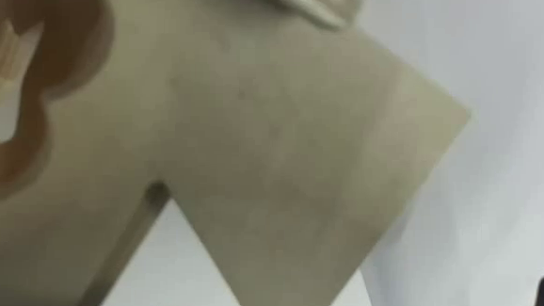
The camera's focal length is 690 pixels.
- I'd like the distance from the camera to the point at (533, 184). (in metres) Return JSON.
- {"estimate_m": 0.202}
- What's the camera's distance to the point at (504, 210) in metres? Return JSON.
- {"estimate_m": 0.201}
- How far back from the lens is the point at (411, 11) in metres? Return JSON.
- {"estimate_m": 0.153}
